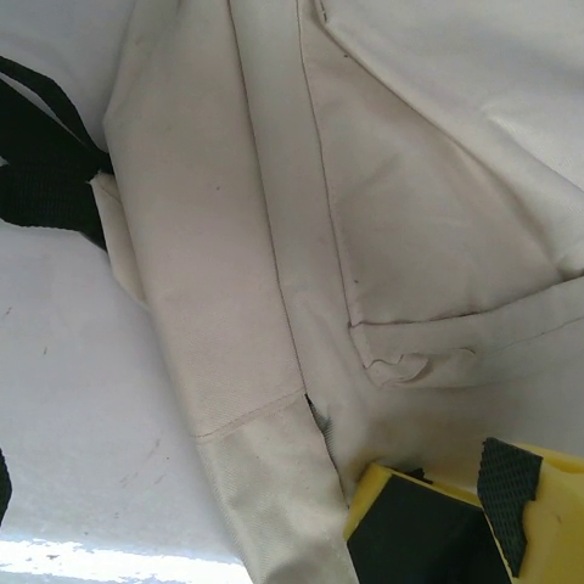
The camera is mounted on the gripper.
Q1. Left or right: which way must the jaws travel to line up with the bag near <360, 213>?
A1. right

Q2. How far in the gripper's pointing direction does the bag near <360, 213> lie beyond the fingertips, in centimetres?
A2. 12.9 cm

